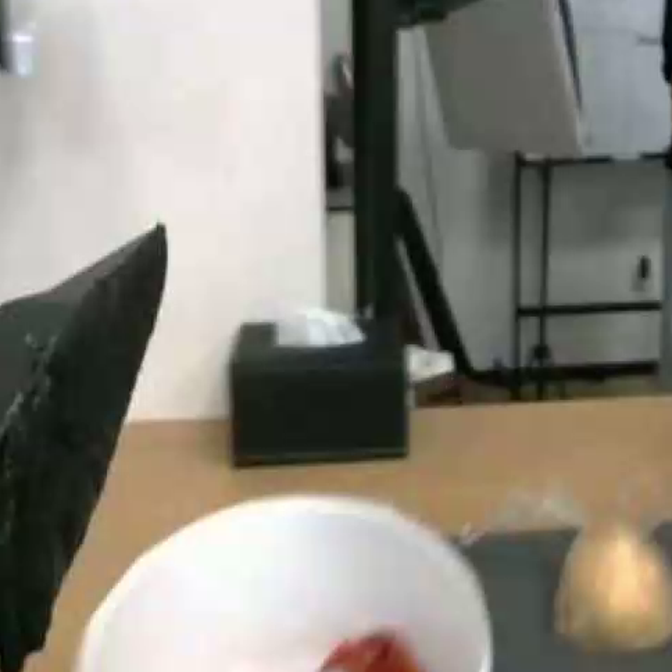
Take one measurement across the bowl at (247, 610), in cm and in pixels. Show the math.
True size ≈ 23.9 cm
Edge pixels: (87, 624), (483, 591)
Apparent size = √((483 - 87)² + (624 - 591)²) = 397 px
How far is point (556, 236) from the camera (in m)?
2.89
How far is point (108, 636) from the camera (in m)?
0.40
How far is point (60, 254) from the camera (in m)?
0.84
